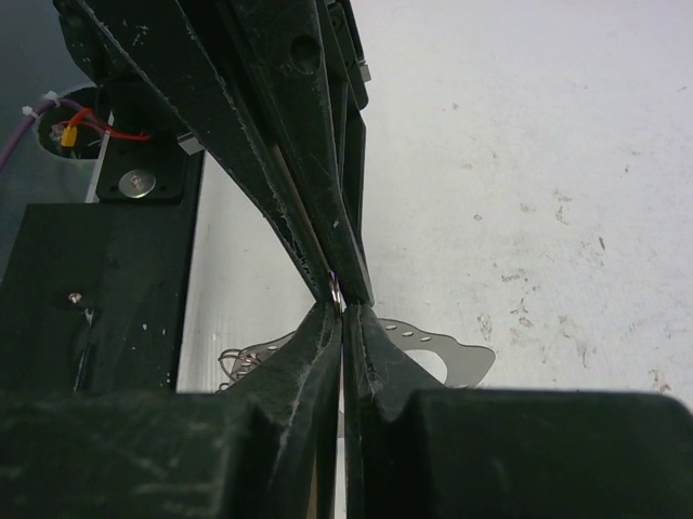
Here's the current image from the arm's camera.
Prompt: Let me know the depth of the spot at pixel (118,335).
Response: Estimated at 0.338 m.

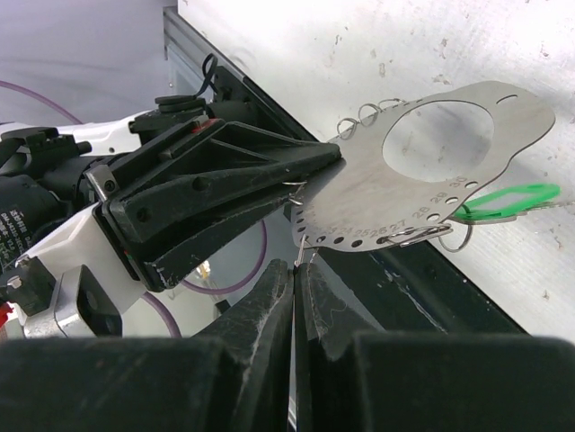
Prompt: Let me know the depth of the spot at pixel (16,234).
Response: Estimated at 0.227 m.

